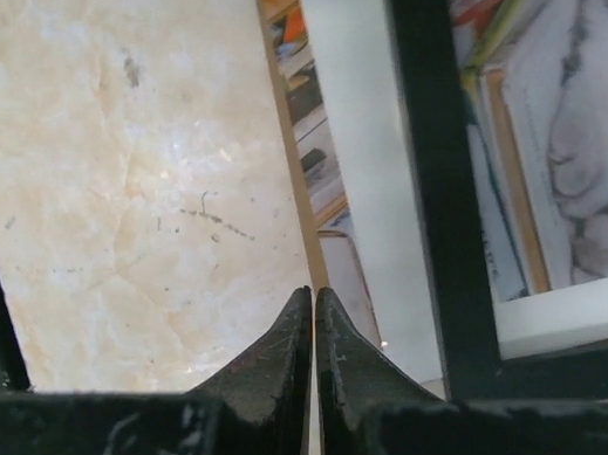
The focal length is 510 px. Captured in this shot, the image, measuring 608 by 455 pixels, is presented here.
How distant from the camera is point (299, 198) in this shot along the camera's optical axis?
207 millimetres

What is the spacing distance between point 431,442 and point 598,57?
21.4cm

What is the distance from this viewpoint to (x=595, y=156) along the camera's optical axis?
19.9 centimetres

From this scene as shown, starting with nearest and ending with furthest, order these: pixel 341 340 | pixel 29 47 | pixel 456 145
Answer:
pixel 341 340, pixel 456 145, pixel 29 47

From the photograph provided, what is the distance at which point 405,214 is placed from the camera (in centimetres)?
20.5

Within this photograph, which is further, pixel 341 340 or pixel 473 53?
pixel 473 53

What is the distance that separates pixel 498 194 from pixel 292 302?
0.11 meters

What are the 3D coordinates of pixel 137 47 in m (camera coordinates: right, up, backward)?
(-0.067, 0.073, -0.207)

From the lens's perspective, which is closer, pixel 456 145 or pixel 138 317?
pixel 456 145

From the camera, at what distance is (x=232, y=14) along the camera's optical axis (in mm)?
204

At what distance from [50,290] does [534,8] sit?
229 mm

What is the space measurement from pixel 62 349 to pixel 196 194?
88 mm

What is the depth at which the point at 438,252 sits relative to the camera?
0.19m

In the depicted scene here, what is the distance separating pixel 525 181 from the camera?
20.1cm

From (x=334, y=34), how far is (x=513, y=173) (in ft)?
0.30

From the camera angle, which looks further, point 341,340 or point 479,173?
point 479,173

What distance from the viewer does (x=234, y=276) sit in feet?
0.69

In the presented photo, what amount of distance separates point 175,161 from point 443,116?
10.8 cm

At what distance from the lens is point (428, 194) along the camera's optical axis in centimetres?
18.8

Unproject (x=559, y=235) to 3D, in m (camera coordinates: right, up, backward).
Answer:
(0.105, -0.003, -0.202)

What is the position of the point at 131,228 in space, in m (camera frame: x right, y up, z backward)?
(-0.071, -0.001, -0.212)

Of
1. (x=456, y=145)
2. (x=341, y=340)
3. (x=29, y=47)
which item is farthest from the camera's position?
(x=29, y=47)

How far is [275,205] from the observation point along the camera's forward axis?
209 mm
